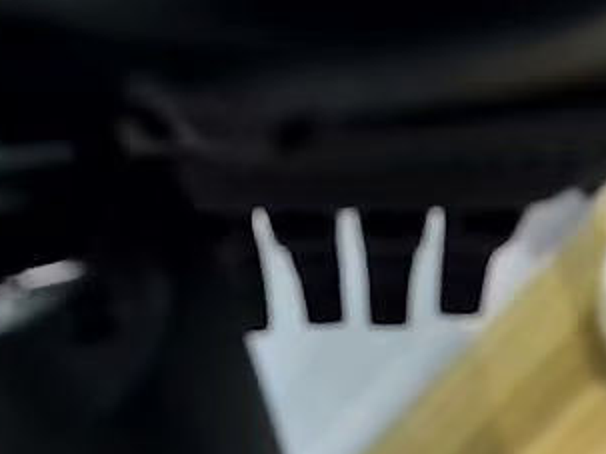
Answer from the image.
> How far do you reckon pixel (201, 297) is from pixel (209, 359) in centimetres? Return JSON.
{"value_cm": 0.7}
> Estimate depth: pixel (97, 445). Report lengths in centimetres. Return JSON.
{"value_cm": 5.7}
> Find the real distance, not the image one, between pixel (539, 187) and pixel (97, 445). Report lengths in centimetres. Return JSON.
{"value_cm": 5.4}
